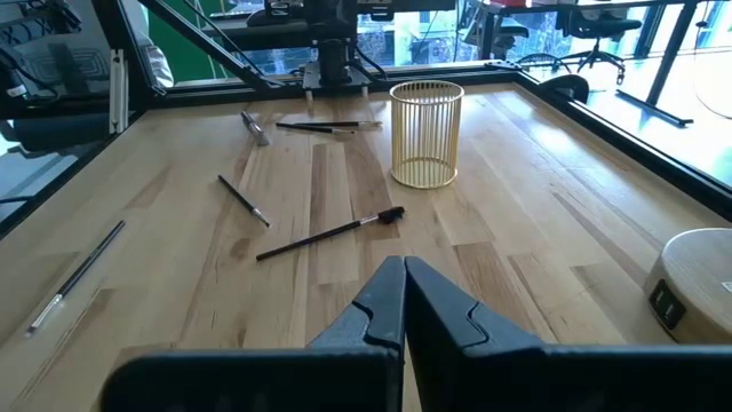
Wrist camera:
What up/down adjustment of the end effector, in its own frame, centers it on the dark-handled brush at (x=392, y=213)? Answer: Down by 3.2 inches.
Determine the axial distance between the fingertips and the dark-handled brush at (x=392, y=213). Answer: About 10.0 inches.
